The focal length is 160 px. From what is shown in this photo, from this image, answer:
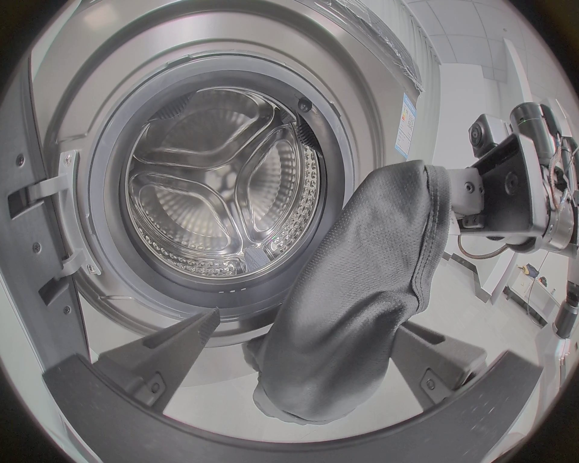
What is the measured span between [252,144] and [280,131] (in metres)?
0.094

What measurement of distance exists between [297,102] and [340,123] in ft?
0.187

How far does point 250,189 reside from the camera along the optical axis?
1.460 ft

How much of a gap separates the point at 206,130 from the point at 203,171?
0.355ft

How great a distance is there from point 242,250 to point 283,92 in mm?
462

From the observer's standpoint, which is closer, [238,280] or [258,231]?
[238,280]

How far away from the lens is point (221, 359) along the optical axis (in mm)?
243

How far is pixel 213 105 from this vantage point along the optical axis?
31.1cm

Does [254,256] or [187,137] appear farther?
[254,256]

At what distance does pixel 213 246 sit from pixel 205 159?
25.9 cm

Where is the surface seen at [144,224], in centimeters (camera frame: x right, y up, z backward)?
(-36.9, 1.6, -31.0)

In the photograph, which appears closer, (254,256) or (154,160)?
(154,160)

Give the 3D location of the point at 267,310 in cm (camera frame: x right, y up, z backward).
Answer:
(-3.6, -13.3, -24.0)

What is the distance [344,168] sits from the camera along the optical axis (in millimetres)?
195

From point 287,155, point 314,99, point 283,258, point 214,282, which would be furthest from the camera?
point 287,155

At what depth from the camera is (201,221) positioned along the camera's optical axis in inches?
16.59

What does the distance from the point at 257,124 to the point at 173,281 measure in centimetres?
42.2

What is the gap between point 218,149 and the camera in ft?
1.159

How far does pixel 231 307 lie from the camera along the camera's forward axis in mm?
218

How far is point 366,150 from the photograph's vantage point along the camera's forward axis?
0.667 feet

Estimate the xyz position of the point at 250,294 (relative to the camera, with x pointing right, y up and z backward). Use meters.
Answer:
(-0.067, -0.111, -0.255)

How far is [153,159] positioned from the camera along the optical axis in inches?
11.33

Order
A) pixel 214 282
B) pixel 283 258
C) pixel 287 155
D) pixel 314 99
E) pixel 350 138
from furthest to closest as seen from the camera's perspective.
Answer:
pixel 287 155 > pixel 283 258 > pixel 214 282 > pixel 350 138 > pixel 314 99
